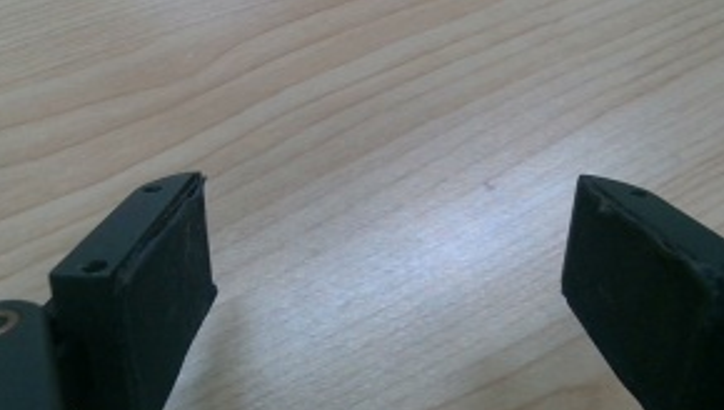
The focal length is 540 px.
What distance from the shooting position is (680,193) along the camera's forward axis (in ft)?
0.473

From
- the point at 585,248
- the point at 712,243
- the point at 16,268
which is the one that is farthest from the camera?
the point at 16,268

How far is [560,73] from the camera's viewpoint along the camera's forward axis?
163 mm

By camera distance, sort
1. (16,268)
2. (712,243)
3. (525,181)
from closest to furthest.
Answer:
(712,243)
(16,268)
(525,181)

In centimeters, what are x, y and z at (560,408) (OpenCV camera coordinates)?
(4.2, 4.3, 11.3)

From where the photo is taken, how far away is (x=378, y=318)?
12.0cm

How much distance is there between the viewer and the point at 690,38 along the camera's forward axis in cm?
17.6

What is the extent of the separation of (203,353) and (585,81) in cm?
13.1

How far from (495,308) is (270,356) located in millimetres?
52

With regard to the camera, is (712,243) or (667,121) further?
(667,121)

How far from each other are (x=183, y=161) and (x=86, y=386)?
0.248ft

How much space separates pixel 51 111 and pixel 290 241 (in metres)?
0.075

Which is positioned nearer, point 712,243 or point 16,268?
point 712,243

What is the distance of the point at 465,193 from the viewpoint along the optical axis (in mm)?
139

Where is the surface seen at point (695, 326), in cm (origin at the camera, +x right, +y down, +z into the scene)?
(4.4, 1.6, 7.1)

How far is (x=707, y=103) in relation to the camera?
0.162m

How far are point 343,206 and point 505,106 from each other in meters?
0.057

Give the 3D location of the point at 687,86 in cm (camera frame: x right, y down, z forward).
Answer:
(9.8, -3.6, 16.5)

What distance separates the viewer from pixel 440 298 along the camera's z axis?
0.124 metres

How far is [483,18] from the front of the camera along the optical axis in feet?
0.567

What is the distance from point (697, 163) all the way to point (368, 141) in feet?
0.299

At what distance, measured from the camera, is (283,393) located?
111 millimetres

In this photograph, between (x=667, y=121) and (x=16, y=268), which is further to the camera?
(x=667, y=121)
